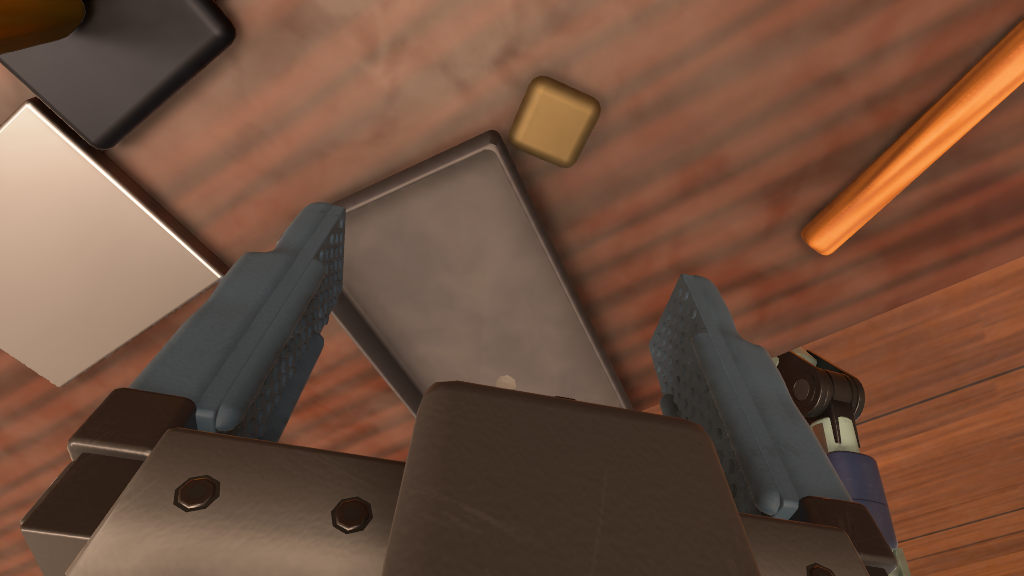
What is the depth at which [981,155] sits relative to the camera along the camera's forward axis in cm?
29.5

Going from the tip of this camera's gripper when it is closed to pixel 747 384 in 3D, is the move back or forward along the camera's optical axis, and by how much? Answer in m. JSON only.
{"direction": "back", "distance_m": 0.041}

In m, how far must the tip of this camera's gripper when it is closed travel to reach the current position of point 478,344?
0.22

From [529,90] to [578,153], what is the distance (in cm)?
4.1

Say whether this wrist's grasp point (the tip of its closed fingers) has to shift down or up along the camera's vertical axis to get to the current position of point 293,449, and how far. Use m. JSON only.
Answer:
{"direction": "down", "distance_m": 0.023}

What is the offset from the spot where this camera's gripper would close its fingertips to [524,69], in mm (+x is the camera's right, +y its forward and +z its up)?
(7, 116, 109)

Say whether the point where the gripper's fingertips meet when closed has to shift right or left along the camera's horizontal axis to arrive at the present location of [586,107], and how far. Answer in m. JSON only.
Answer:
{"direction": "right", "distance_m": 0.038}

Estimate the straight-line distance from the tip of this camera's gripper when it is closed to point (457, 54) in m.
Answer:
0.16

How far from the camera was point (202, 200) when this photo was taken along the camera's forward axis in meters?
0.32

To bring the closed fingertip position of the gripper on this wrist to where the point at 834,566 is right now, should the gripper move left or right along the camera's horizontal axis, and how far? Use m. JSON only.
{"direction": "right", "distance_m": 0.044}

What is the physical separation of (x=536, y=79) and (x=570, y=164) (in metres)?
0.05

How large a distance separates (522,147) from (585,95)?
1.60 inches

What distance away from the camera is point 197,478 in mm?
64

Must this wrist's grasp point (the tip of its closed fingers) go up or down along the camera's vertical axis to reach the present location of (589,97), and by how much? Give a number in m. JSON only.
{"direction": "up", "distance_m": 0.094}

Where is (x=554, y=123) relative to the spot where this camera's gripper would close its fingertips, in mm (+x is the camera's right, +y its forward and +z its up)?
(23, 116, 81)

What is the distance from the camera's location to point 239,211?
32.3 cm

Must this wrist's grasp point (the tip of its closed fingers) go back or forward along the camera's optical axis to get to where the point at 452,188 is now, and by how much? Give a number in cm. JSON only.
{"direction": "forward", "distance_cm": 15.0}

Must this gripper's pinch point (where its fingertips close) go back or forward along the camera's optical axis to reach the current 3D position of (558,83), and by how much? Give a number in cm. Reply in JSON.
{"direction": "forward", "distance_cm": 11.1}

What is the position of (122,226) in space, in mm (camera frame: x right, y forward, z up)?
(-228, 317, 36)

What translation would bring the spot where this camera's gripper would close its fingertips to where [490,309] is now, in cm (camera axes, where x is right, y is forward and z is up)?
(-1.3, 19.8, -1.6)
